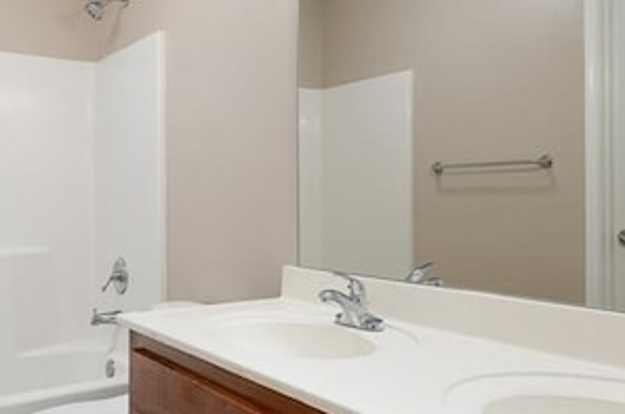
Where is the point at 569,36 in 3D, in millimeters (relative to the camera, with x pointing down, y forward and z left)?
(-349, 1281, -521)

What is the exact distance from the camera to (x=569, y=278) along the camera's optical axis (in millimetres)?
1247

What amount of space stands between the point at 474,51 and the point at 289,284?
2.89ft

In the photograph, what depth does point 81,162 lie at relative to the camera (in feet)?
10.3

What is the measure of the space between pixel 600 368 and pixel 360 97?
944 millimetres

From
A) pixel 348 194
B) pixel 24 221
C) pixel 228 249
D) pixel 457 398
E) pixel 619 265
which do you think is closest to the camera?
pixel 457 398

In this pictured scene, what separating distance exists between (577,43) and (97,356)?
103 inches

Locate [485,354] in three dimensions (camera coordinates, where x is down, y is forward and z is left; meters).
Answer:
(0.29, 1.22, -0.33)

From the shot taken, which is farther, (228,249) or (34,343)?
(34,343)

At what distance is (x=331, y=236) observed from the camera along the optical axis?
1.81 meters

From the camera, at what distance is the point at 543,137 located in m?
1.33

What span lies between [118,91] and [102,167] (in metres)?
0.42

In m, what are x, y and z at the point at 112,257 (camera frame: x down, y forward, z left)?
(0.25, 2.97, 1.00)

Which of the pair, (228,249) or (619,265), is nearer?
(619,265)

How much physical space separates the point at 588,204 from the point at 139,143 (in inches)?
78.0

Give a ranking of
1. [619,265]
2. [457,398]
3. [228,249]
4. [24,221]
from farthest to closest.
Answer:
[24,221]
[228,249]
[619,265]
[457,398]

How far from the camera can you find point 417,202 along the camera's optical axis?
5.19 feet

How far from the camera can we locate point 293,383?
3.31 feet

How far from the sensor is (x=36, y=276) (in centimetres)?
298

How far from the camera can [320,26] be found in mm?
1832

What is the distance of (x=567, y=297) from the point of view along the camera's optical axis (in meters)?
1.24

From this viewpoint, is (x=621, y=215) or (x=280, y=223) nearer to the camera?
(x=621, y=215)

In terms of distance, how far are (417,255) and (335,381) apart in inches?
24.2
